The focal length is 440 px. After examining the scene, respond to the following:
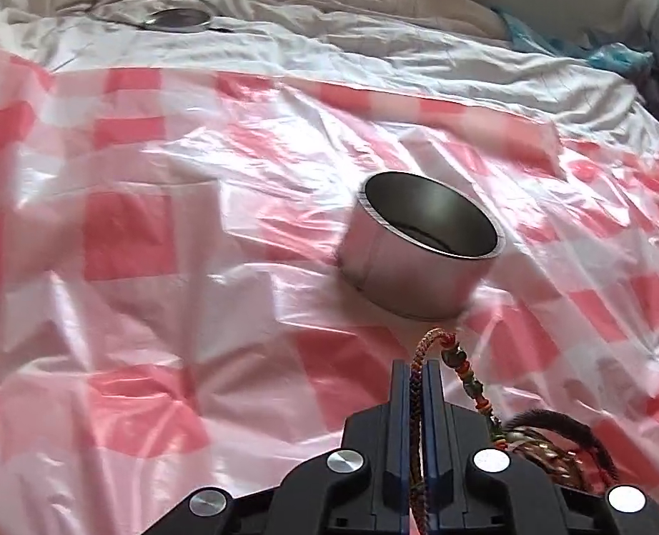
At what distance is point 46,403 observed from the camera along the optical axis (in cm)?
15.8

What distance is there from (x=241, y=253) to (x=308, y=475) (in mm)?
188

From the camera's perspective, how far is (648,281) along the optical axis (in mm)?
349

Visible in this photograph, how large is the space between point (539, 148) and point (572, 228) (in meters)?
0.17

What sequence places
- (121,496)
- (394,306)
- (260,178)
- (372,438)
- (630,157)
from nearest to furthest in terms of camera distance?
(372,438) < (121,496) < (394,306) < (260,178) < (630,157)

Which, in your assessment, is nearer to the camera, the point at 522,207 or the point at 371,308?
the point at 371,308

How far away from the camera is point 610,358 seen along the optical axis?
240mm

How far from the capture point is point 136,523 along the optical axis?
0.13 metres

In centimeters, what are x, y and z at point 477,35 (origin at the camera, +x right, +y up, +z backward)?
(32.7, 54.7, -88.6)

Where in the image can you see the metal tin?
(425, 245)

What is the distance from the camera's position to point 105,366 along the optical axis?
0.19 m

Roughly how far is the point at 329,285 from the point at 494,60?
2.241 ft

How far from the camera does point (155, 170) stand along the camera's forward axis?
10.50 inches

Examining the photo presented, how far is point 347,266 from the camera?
10.72 inches

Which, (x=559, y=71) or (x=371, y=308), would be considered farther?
(x=559, y=71)

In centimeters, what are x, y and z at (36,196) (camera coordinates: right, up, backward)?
(-18.1, 4.1, -22.2)

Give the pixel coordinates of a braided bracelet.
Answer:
(436, 352)

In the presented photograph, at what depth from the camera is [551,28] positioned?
1.10 meters

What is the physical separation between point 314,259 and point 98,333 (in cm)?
13.7
